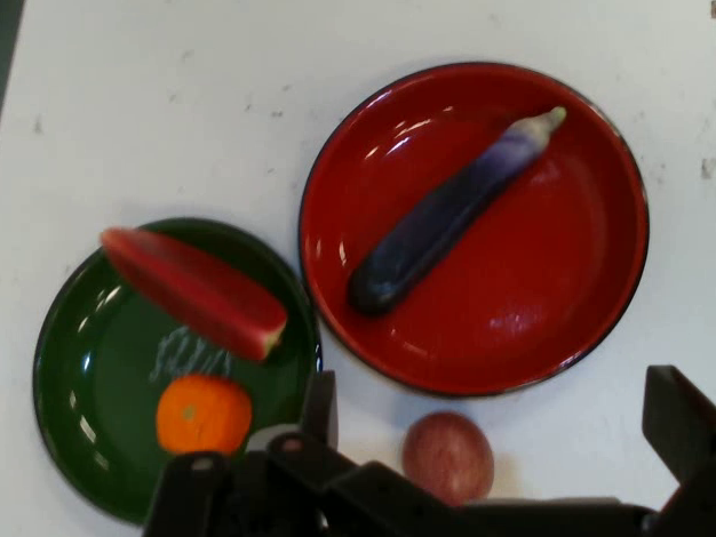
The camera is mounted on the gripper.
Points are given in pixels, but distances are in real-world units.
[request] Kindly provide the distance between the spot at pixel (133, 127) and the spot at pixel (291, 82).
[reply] ~14.1 centimetres
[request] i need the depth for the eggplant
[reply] ~49.5 centimetres
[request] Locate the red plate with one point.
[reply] (542, 314)
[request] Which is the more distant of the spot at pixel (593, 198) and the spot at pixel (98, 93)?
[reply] the spot at pixel (98, 93)
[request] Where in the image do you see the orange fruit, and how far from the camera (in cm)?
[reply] (201, 414), 46.9 centimetres
